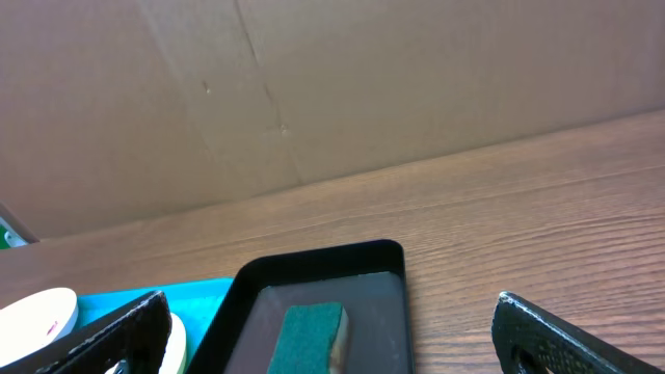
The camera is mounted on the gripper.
My fingers reach the green sponge once I move 0.02 meters left, 0.16 meters down and 0.12 meters forward.
